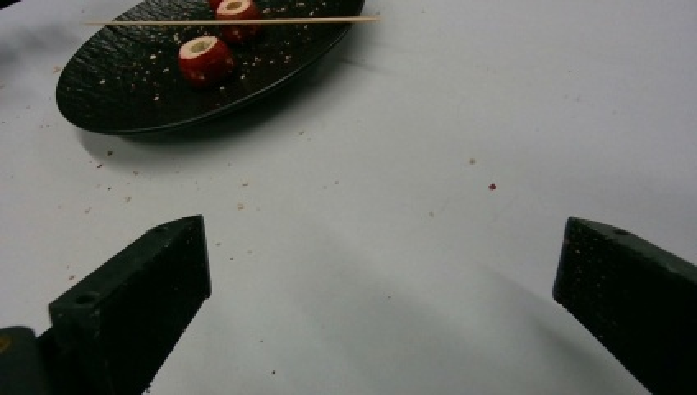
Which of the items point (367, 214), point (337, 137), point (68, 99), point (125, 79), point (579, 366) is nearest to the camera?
point (579, 366)

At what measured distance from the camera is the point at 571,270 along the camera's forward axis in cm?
8.3

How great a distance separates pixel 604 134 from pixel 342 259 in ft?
0.382

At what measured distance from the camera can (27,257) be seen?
169 millimetres

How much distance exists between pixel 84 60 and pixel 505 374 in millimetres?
309

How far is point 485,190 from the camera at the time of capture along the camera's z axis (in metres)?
0.139

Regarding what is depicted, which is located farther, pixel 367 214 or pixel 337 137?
pixel 337 137

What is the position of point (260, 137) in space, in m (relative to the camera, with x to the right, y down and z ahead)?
(-0.046, -0.031, 0.188)

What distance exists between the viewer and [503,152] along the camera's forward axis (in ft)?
0.486

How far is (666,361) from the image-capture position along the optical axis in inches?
2.50

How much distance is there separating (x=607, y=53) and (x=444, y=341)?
162 mm

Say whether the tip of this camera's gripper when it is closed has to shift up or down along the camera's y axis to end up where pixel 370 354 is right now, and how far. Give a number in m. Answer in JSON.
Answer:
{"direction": "down", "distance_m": 0.042}

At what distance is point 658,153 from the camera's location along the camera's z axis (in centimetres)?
13.2

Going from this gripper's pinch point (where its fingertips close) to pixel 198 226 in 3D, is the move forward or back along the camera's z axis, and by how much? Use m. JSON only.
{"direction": "back", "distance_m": 0.028}

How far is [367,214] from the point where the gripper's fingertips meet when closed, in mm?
31

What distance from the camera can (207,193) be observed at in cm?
17.0

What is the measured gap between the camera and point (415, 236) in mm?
133

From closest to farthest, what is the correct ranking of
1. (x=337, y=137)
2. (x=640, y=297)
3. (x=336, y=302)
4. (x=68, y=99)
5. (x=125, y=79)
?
(x=640, y=297), (x=336, y=302), (x=337, y=137), (x=68, y=99), (x=125, y=79)

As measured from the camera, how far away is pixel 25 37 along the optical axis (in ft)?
1.230

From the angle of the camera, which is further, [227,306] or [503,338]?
[227,306]

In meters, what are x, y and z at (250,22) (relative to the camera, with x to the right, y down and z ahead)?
(-0.063, -0.113, 0.229)

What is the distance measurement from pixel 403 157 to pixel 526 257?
6.5 cm

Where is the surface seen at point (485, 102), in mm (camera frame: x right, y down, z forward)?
(65, -45, 169)

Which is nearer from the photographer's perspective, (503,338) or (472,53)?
(503,338)

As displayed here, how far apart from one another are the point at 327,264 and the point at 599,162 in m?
0.111

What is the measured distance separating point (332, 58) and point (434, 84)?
0.071 metres

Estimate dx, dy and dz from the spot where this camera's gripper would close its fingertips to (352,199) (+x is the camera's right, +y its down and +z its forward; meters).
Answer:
(-0.007, -0.005, 0.037)
